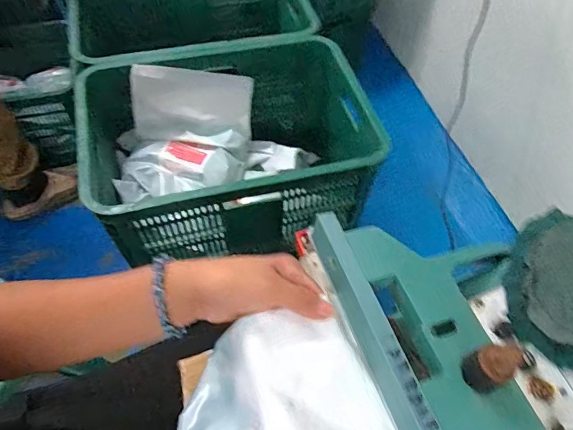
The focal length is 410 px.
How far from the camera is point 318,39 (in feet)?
2.856

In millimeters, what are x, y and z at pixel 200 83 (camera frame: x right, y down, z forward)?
(-176, -266, 859)

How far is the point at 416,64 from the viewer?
1549 millimetres

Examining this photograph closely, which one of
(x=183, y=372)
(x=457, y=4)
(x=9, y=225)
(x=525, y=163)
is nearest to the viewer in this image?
(x=183, y=372)

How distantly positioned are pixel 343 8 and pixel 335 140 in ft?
2.235

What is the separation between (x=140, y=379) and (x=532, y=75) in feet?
3.681

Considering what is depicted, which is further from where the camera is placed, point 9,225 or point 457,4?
point 457,4

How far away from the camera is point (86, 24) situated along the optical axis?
1.091m

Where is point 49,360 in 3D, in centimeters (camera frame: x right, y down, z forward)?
(-19.5, 12.0, 33.9)

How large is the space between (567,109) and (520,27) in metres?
0.242

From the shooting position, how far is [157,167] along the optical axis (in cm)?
84.8

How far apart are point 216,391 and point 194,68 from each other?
68.3 cm

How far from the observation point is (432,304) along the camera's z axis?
1.177ft

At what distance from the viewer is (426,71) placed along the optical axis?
1.537 m

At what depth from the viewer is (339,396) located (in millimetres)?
324

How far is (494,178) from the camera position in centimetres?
117.5

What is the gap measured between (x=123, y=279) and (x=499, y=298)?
344mm

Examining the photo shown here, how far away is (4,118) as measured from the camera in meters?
1.118

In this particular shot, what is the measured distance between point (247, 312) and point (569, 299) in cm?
28.9

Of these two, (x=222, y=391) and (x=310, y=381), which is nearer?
(x=310, y=381)

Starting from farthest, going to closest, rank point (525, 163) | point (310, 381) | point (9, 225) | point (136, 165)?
point (9, 225)
point (525, 163)
point (136, 165)
point (310, 381)

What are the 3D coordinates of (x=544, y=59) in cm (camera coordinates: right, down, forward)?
(64.0, -38.2, 101.8)

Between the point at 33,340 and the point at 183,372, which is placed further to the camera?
the point at 183,372
